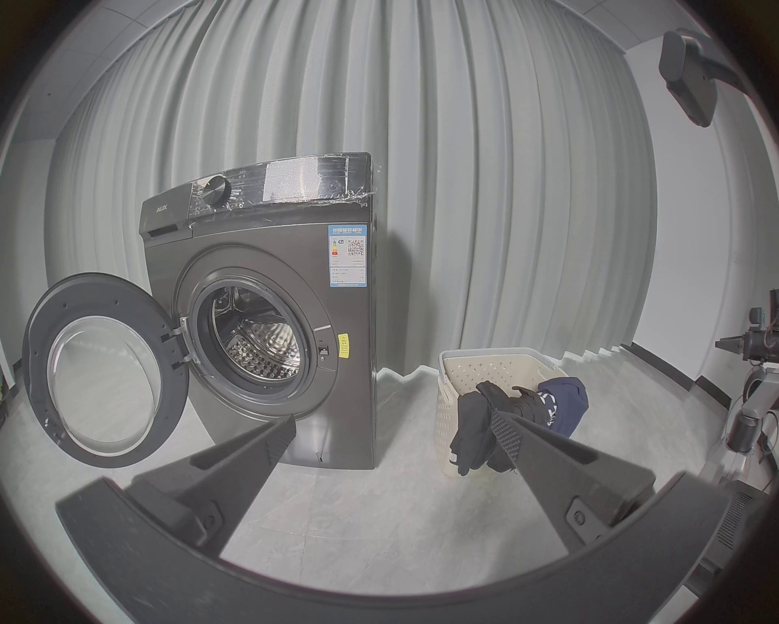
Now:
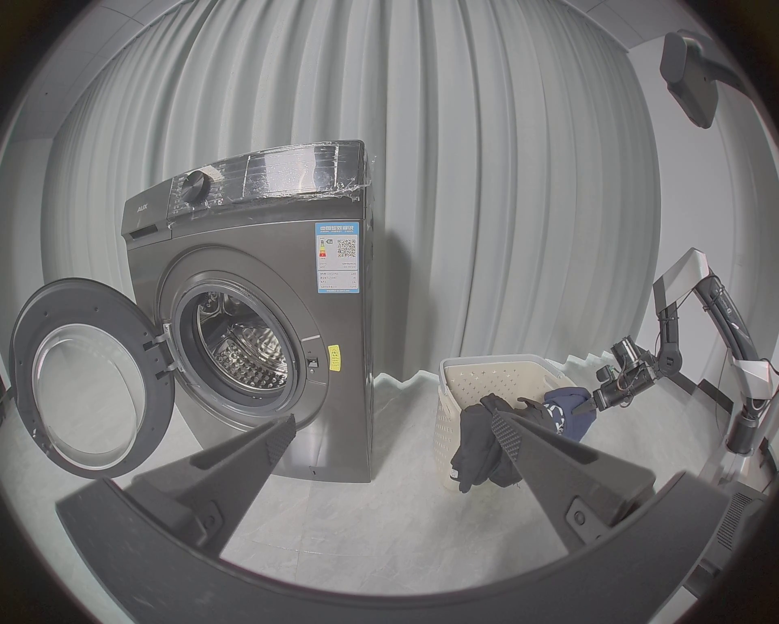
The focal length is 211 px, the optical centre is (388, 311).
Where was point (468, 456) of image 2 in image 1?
[465, 438]
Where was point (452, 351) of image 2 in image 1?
[452, 344]
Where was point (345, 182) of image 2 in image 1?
[355, 190]
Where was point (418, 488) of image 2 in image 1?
[419, 474]
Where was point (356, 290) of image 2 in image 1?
[364, 285]
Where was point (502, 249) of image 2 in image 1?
[498, 248]
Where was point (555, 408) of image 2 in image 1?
[548, 396]
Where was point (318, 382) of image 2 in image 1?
[327, 368]
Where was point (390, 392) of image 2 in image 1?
[392, 386]
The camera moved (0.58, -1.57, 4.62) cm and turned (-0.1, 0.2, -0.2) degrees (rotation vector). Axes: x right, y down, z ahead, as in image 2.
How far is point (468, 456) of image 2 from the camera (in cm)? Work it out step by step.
In image 1: (465, 438)
Lens distortion: too large to triangulate
Depth by eye ≈ 36.7 cm
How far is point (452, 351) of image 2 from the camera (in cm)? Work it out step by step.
In image 1: (452, 344)
Lens distortion: small
Without the rotation = (452, 344) rotated by (0.1, -0.2, 0.2) degrees = (451, 344)
Parallax in y = 344 - 351 = -7 px, too small to triangulate
Depth by eye ≈ 100.5 cm
